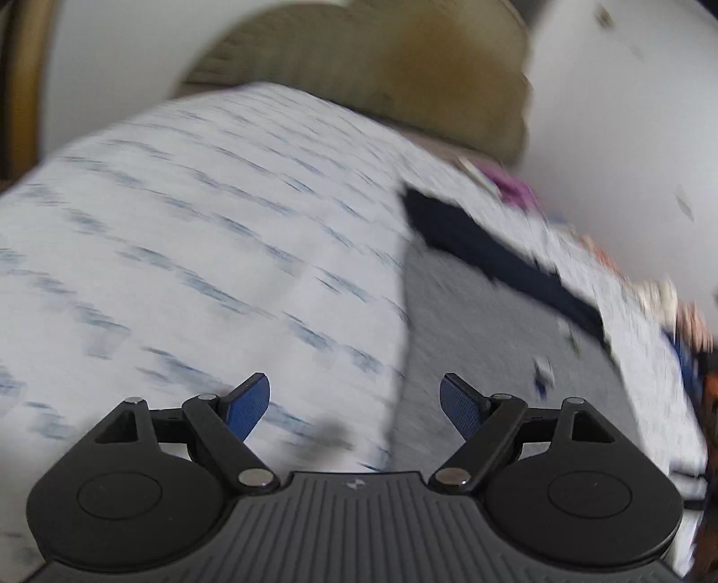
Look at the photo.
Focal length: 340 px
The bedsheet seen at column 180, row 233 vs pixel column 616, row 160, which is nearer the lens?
bedsheet seen at column 180, row 233
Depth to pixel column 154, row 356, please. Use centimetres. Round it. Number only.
15
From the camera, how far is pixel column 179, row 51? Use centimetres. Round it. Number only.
58
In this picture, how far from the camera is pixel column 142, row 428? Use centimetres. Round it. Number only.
7
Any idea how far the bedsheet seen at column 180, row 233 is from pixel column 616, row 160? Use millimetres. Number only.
2505
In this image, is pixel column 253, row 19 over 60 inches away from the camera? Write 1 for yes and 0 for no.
0
